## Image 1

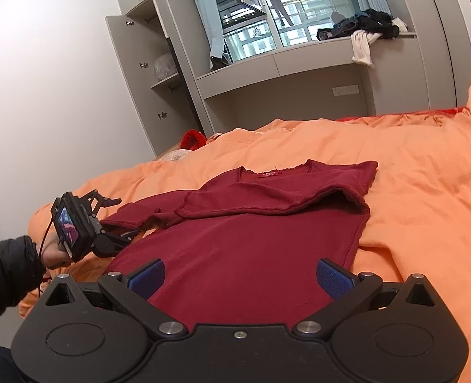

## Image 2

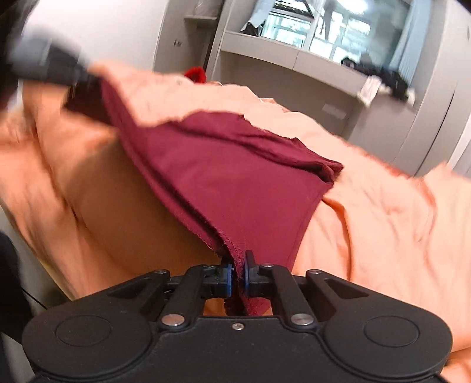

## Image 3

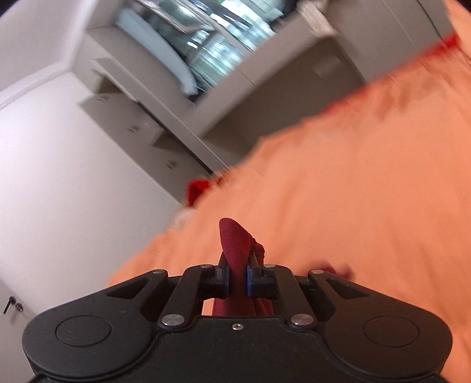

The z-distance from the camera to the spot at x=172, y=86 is 182.2 centimeters.
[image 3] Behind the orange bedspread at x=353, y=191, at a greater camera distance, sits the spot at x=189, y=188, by 104.2 centimeters.
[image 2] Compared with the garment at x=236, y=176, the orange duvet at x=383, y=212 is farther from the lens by 8.8 centimeters.
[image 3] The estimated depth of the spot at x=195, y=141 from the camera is 177.2 centimeters.
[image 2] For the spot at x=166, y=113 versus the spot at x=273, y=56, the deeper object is the spot at x=273, y=56.
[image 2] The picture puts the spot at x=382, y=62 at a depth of 176.9 centimeters.
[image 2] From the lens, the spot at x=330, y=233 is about 27.5 centimeters away.
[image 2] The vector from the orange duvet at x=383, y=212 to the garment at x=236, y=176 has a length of 33.0 centimeters.
